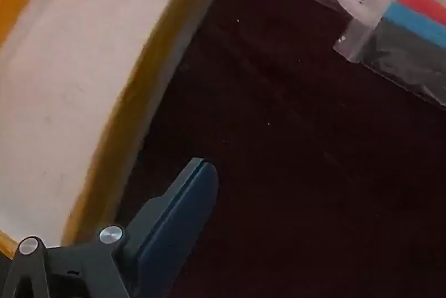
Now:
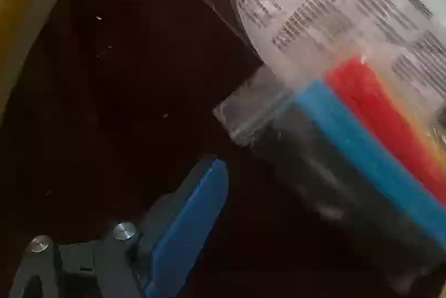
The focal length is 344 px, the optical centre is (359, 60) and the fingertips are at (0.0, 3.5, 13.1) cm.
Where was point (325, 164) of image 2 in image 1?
[410, 50]
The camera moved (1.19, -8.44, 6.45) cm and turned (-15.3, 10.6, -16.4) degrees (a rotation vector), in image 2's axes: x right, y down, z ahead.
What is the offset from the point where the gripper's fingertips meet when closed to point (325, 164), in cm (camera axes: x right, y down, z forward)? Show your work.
In image 1: (410, 50)
Lens distortion: small
Without the rotation = (410, 50) rotated by (15.3, -10.6, 16.4) degrees = (361, -37)
Disparity in y = -37 - 164 = -201 px
Pixels from centre = -37 - 60 = -97 px
Depth = (focal length * move down - pixels from centre * move ahead) / disparity = (344 * (-8.44) - (-97) * 6.45) / (-201) = (-2903.36 - (-625.65)) / (-201) = -2277.71 / (-201) = 11.3 cm
Right of the camera = (x - centre x) * depth / focal length = (325 - 359) * 11.3 / 344 = -1.1 cm
Down from the camera = (y - centre y) * depth / focal length = (164 - 60) * 11.3 / 344 = 3.4 cm
Offset = (right, down, depth) - fingertips = (-1.1, 3.4, 11.3) - (0.0, 3.5, 13.1) = (-1.1, -0.1, -1.8) cm
If I closed now, would that point be between the fingertips? yes
